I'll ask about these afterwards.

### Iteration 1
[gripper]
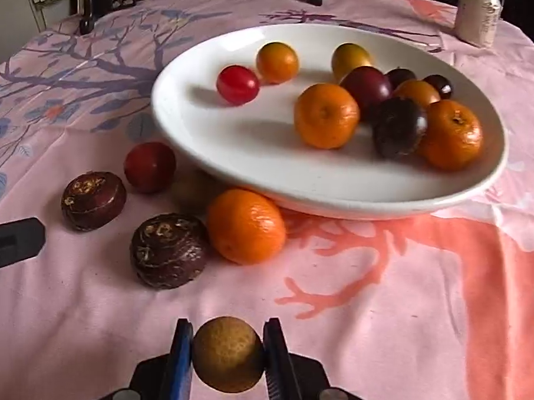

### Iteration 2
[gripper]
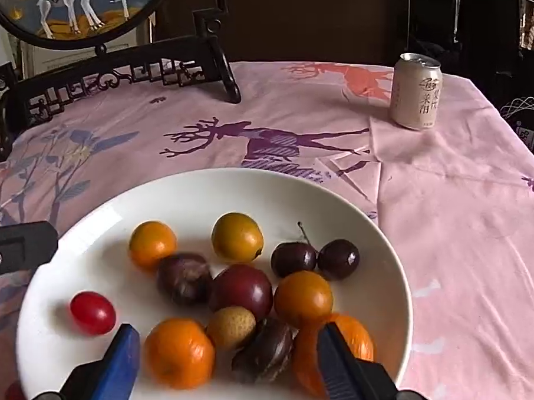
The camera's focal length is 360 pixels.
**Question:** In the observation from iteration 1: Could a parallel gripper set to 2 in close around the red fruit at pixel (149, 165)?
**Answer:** Yes.

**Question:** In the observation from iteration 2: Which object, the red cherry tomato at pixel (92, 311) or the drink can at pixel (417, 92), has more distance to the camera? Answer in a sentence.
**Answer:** The drink can is the farther one.

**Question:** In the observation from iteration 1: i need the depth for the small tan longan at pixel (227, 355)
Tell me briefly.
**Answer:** Approximately 4.0 in.

